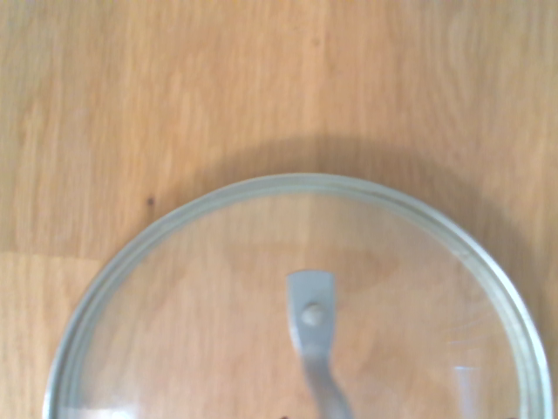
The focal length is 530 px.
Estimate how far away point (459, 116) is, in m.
0.180
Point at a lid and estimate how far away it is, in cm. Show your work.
Pixel: (336, 333)
Edges: (84, 296), (519, 296)
Size in pixels = 519 - 84 = 435 px
Actual size ≈ 14.4 cm
Distance = focal length × actual size / size in pixels = 530 × 14.4 / 435 = 17.5 cm
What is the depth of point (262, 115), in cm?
17.6
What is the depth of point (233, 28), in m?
0.175
